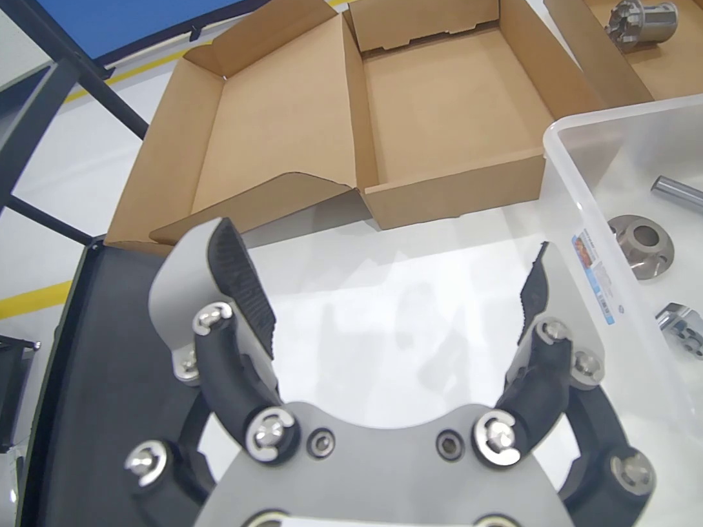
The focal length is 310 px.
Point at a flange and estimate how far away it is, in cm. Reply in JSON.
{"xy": [641, 243], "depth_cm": 23.4}
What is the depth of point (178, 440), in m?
0.070
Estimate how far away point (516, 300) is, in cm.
23.9
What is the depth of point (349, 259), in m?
0.288
